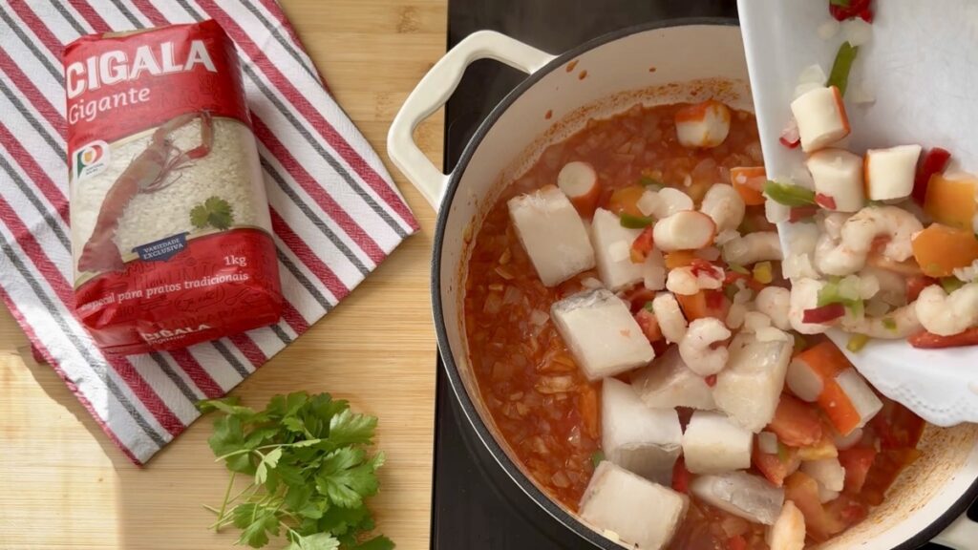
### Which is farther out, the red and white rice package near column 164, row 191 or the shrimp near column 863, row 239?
the red and white rice package

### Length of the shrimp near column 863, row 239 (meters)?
around 0.049 meters

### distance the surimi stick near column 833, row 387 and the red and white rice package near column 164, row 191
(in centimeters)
around 35.5 centimeters

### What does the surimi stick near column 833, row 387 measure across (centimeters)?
around 2.4 centimeters

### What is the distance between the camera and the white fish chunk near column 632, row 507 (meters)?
around 0.615 meters

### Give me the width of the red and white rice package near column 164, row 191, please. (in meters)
around 0.101 meters

